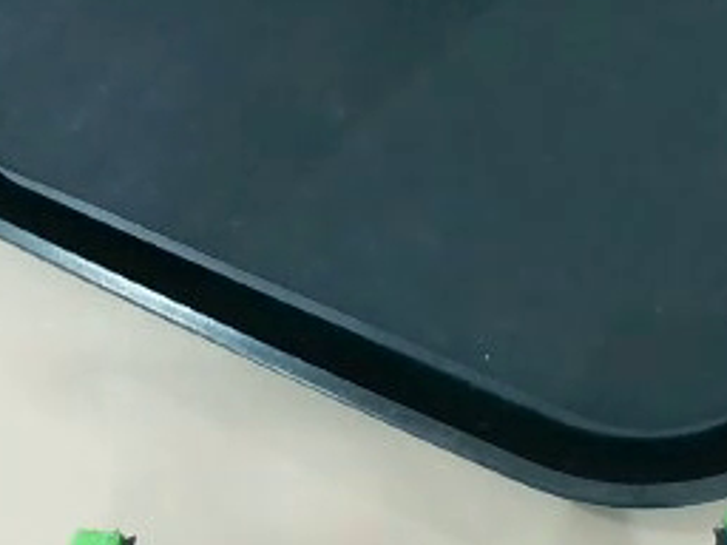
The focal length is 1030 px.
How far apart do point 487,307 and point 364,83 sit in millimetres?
60

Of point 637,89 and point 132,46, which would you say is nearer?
point 637,89

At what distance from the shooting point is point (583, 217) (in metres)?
0.206

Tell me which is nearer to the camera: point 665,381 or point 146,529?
point 665,381

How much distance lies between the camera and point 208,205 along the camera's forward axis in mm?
232

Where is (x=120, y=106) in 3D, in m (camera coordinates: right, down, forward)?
(-0.060, -0.041, 0.247)

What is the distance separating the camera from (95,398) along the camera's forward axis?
0.760 ft

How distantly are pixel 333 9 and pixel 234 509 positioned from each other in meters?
0.116

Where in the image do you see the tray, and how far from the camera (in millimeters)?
(458, 191), 215 millimeters

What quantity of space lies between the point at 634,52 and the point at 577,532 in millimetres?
101

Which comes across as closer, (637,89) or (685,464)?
(685,464)

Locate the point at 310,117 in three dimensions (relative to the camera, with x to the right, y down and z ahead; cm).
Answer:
(-1.2, -3.5, 23.0)

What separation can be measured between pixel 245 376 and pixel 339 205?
1.66 inches

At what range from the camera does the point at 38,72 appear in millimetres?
259

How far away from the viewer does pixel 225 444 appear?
0.219 meters

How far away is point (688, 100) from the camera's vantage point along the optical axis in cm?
20.5

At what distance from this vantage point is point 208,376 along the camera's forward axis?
22.4 cm

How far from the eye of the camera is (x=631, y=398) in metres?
0.193
